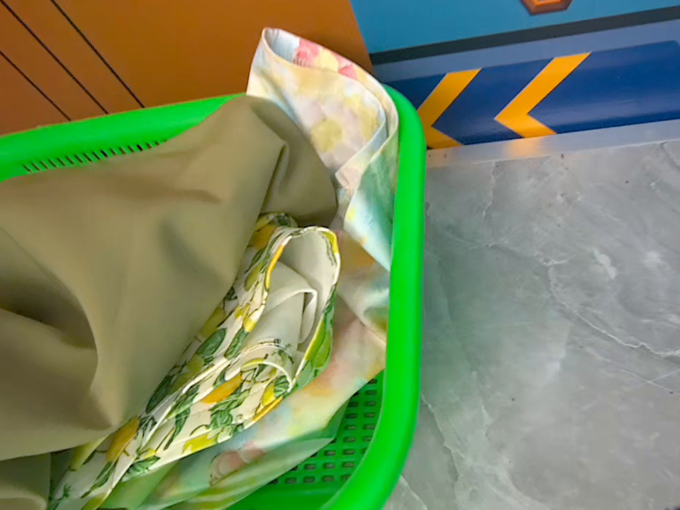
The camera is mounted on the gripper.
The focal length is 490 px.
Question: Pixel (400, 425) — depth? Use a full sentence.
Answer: The distance between the lens and pixel (400, 425) is 21 centimetres.

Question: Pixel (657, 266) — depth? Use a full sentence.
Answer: The distance between the lens and pixel (657, 266) is 28 centimetres.

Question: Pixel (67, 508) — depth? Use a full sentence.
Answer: The distance between the lens and pixel (67, 508) is 27 centimetres.

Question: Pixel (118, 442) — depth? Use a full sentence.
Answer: The distance between the lens and pixel (118, 442) is 28 centimetres.

